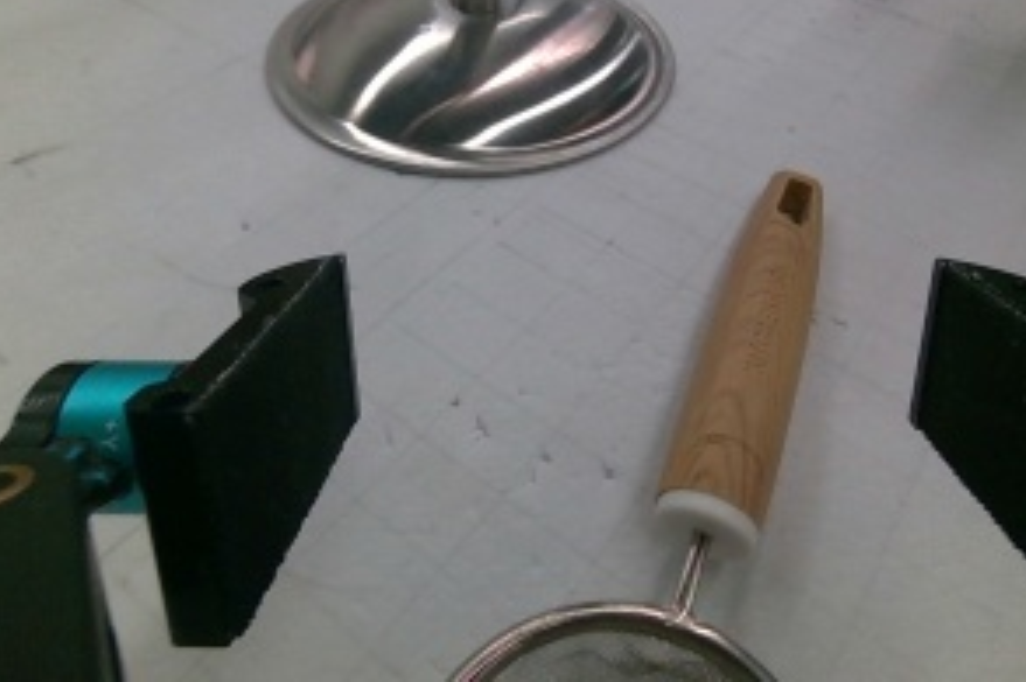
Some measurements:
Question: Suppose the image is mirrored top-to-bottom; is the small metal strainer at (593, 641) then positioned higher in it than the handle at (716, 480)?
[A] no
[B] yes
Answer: [B]

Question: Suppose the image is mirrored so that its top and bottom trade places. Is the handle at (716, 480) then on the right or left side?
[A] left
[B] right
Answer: [B]

